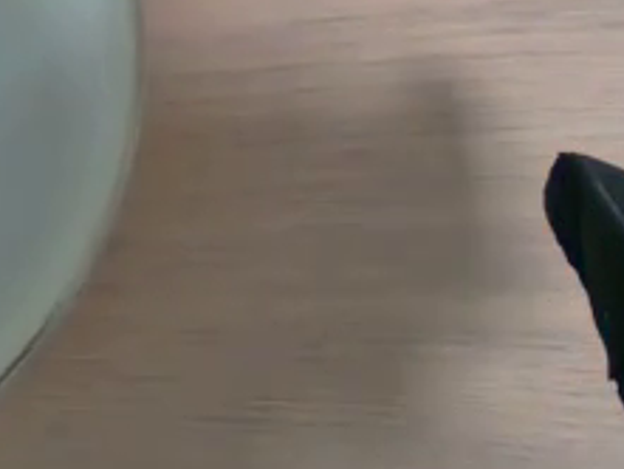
[request] Tell me the distance between the camera and the spot at pixel <512, 57>. I need it in mm.
[reply] 173
[request] I want to know how far the spot at pixel <328, 334> is from the camera. I need it in mm.
[reply] 161
[request] How far from the camera would you say the spot at pixel <385, 1> is? I need it in mm.
[reply] 175
[request] Are the camera and the spot at pixel <74, 213> less than 100 millimetres apart?
[reply] no
[request] How far away from the viewer does the spot at pixel <247, 187> sit? I need it in mm.
[reply] 167
